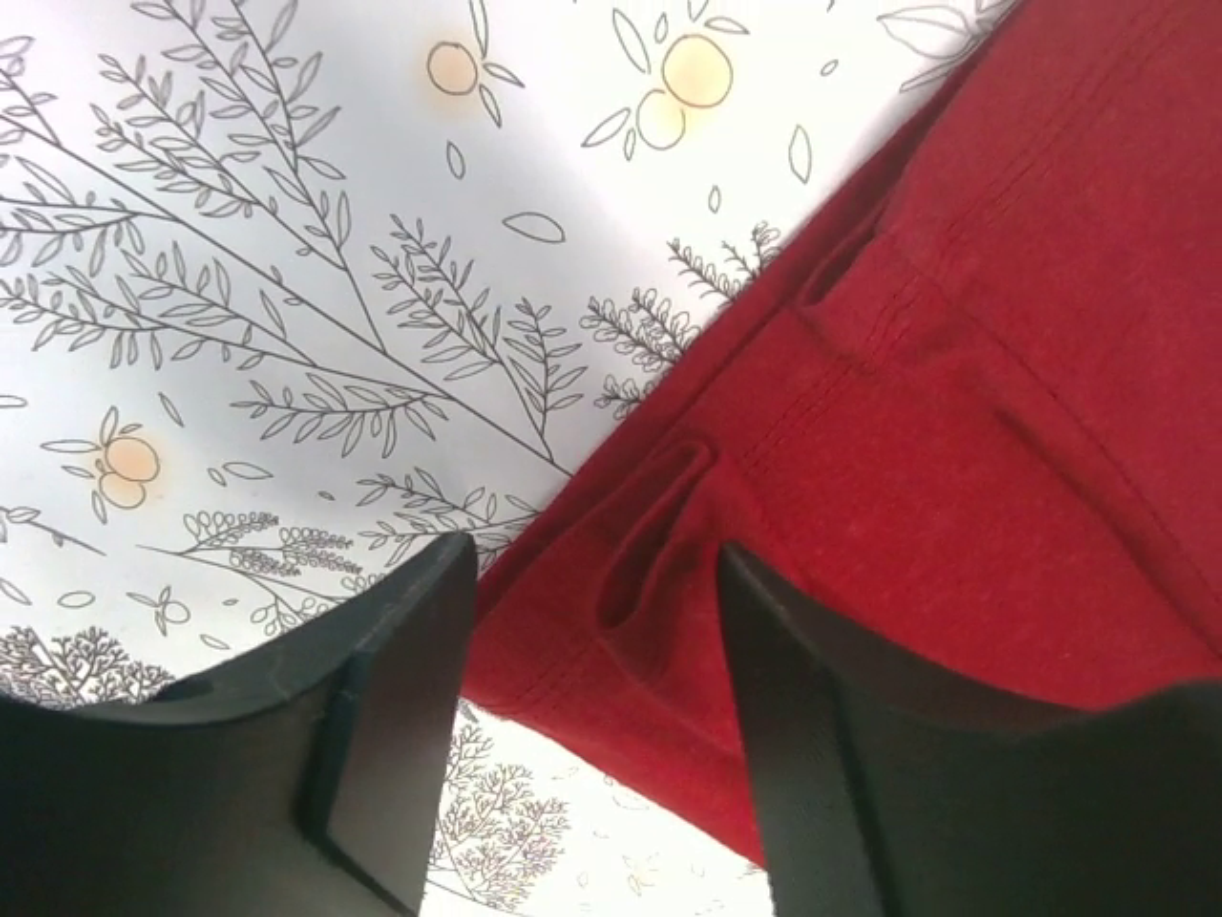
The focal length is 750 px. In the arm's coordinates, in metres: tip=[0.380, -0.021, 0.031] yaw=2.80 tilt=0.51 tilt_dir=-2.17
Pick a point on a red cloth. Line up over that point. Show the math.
Red cloth: at (951, 415)
Going straight down, the gripper lands at: (585, 541)
Gap right in the picture ≈ 0.079 m
Gap up in the picture ≈ 0.024 m
Picture right, in the arm's axes = (cos(yaw), sin(yaw)) = (cos(2.80), sin(2.80)) = (-0.942, 0.335)
Picture up, in the arm's axes = (-sin(yaw), cos(yaw)) = (-0.335, -0.942)
Move = gap right × picture right + gap up × picture up = 0.079 × (-0.942, 0.335) + 0.024 × (-0.335, -0.942) = (-0.082, 0.004) m
Goal = tip + move = (0.380, -0.021) + (-0.082, 0.004) = (0.298, -0.017) m
Distance to move = √((-0.082)² + 0.004²) = 0.082 m
Lined up already (within 0.02 m)? 0.082 ≥ 0.02, so no
